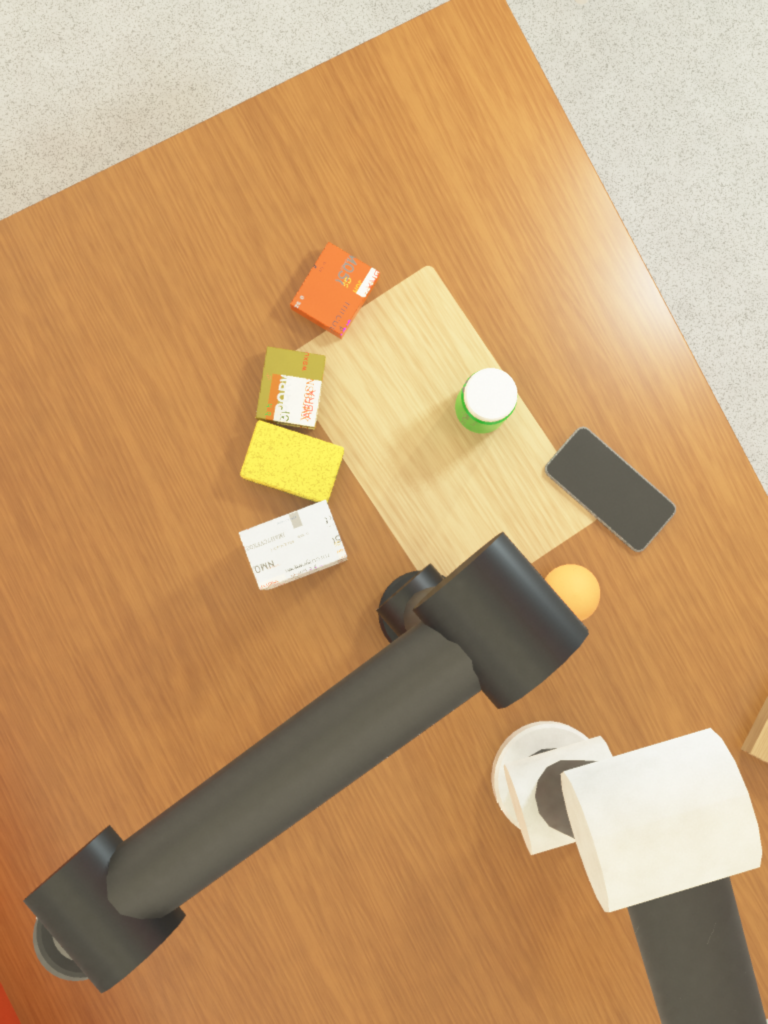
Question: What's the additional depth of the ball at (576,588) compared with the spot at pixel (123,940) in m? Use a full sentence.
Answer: Taking the spot at pixel (123,940) as the reference, the ball at (576,588) is farther away by 0.57 metres.

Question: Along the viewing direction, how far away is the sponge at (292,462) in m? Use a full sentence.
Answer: The sponge at (292,462) has a depth from the camera of 1.45 metres.

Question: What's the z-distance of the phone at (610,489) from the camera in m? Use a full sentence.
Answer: From the lens, the phone at (610,489) is about 1.48 metres away.

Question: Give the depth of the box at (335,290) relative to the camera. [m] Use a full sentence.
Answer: The box at (335,290) lies at roughly 1.47 metres from the camera.

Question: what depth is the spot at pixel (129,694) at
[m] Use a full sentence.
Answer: In this image, the depth of the spot at pixel (129,694) is roughly 1.46 metres.

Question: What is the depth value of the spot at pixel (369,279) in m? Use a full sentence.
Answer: From the lens, the spot at pixel (369,279) is about 1.47 metres away.

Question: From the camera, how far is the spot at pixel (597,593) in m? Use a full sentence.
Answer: The estimated depth of the spot at pixel (597,593) from the camera is 1.43 metres.

